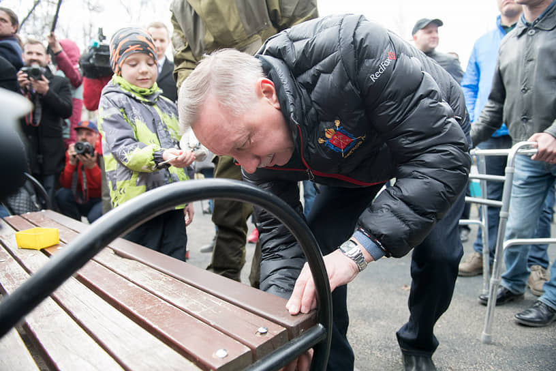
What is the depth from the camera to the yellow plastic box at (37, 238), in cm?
164.3
